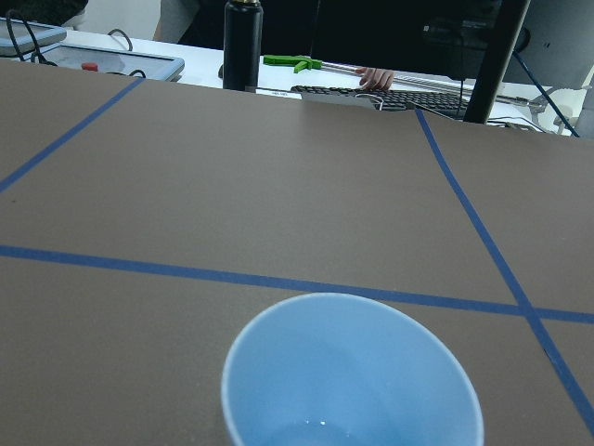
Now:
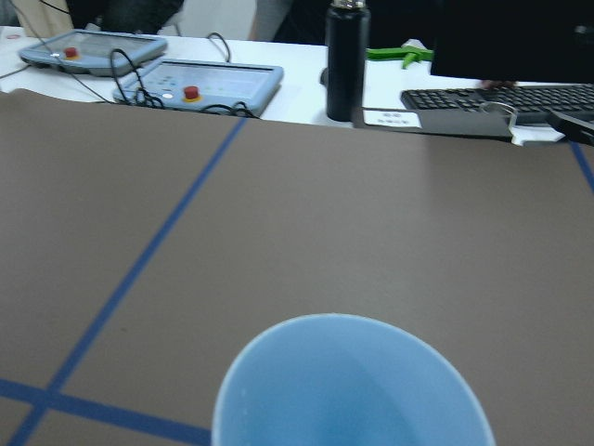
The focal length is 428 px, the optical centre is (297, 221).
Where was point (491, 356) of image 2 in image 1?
[277, 183]
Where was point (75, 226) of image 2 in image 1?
out of view
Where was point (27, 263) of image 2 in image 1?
out of view
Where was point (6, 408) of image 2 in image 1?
out of view
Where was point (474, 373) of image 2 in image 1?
[263, 191]
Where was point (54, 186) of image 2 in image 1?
out of view
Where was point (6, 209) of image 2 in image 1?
out of view
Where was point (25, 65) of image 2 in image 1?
out of view
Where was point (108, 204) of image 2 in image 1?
out of view
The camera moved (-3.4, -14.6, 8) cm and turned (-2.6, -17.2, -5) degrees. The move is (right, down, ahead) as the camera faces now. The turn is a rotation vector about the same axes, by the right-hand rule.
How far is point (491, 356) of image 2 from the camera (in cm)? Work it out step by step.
In image 1: (277, 183)
Lens distortion: small
Corrected for the turn = (277, 183) rotated by (2.6, 17.2, 5) degrees = (412, 166)
Disparity in y = 166 - 356 = -190 px
Pixels from centre = 166 - 221 = -55 px
Depth = (focal length * move down - pixels from centre * move ahead) / disparity = (428 * (-14.6) - (-55) * 8) / (-190) = (-6248.8 - (-440)) / (-190) = -5808.8 / (-190) = 30.6 cm
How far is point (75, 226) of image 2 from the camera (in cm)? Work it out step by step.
In image 1: out of view, so can't triangulate
Estimated depth ~ 41.0 cm
